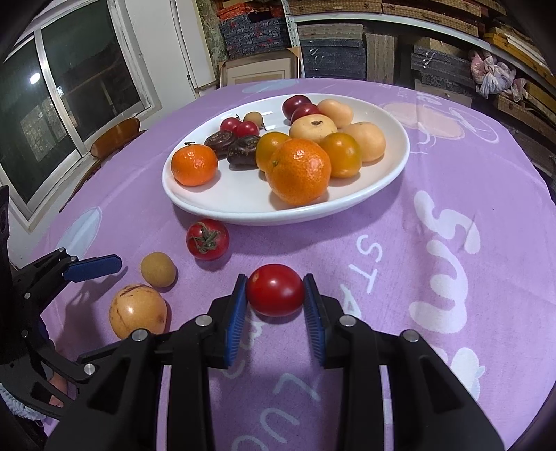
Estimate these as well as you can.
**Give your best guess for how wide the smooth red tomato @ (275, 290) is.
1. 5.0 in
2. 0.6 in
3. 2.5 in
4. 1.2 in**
4

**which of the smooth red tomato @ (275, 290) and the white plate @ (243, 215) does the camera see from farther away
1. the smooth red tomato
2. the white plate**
2

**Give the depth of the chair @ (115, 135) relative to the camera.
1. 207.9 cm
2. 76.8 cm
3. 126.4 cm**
2

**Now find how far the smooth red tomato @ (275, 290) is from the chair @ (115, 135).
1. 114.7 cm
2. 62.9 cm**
1

